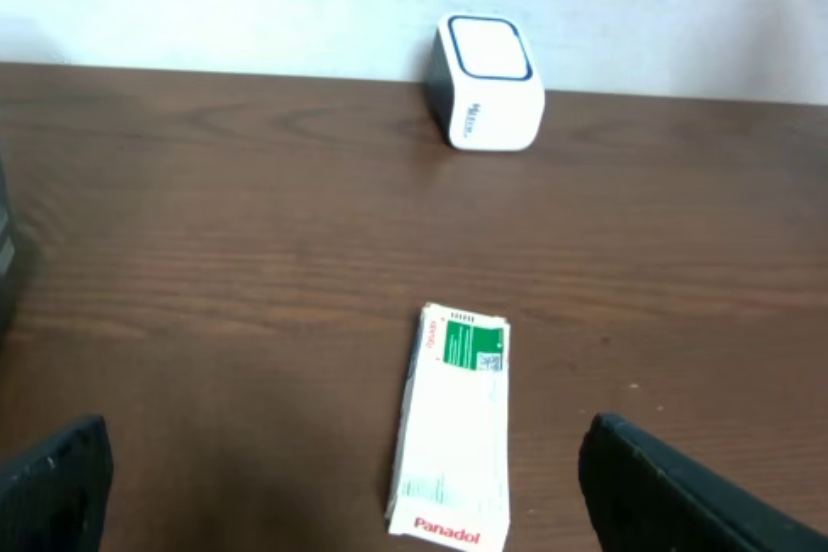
> need to line up on the white Panadol box located at column 450, row 483, how much each way
No need to be exact. Use a full sentence.
To face the white Panadol box located at column 450, row 483 head-on, the hand should translate 5 cm to the right and 14 cm down.
> How far in front of the end effector tip, along its axis, is the white Panadol box located at column 450, row 483? No need to be exact. Use a full sentence.
To be level with the white Panadol box located at column 450, row 483, the gripper must still advance 11 cm.
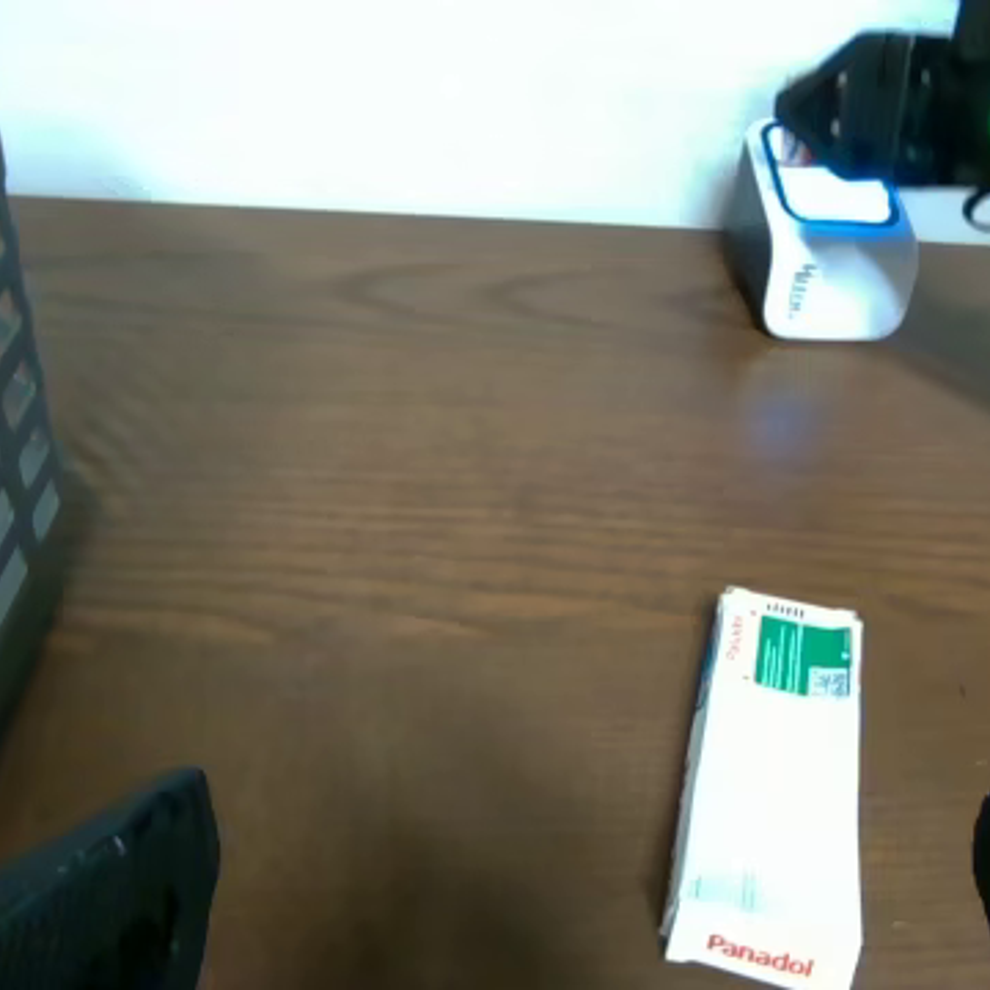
> need to line up on the white Panadol box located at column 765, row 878, how much each way
No need to be exact. Use a full sentence.
To face the white Panadol box head-on, the hand should translate 5 cm to the right and 14 cm down.
> How far in front of the end effector tip, along its axis, is the white Panadol box? No need to be exact. Use a full sentence.
To be level with the white Panadol box, the gripper must still advance 11 cm.
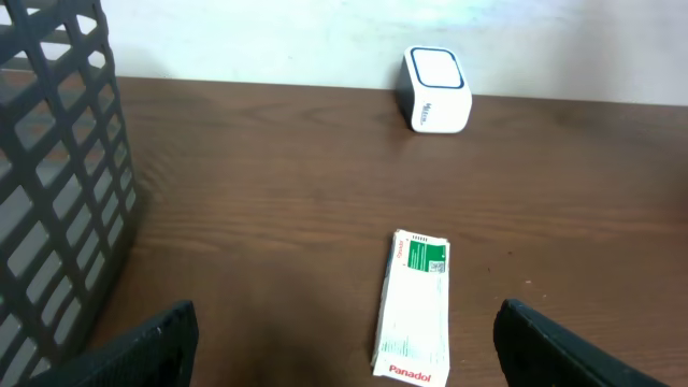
> need to line up on the white Panadol box located at column 412, row 343, how much each way
No need to be exact. Use a full sentence.
To face the white Panadol box located at column 412, row 343 head-on, the hand should translate 5 cm to the right and 14 cm down.
> How far in front of the end effector tip, along its axis, is the white Panadol box located at column 412, row 343? No need to be exact. Use a full sentence.
To be level with the white Panadol box located at column 412, row 343, the gripper must still advance 11 cm.
